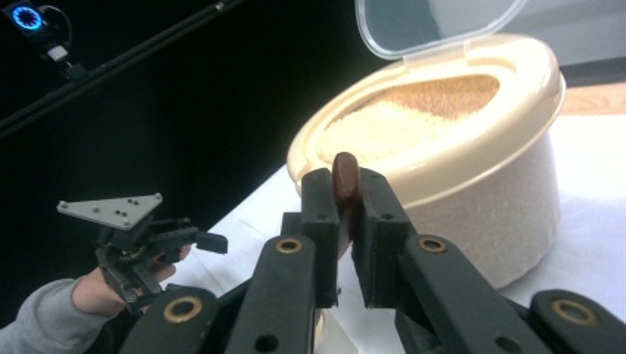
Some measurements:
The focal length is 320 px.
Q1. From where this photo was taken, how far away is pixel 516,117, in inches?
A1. about 6.6 in

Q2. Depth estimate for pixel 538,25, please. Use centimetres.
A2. about 148.0 cm

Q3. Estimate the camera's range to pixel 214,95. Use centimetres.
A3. about 120.8 cm

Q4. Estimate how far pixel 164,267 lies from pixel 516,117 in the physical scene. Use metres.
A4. about 0.410 m

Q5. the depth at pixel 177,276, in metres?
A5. about 0.511 m

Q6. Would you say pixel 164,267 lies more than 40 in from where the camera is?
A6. no

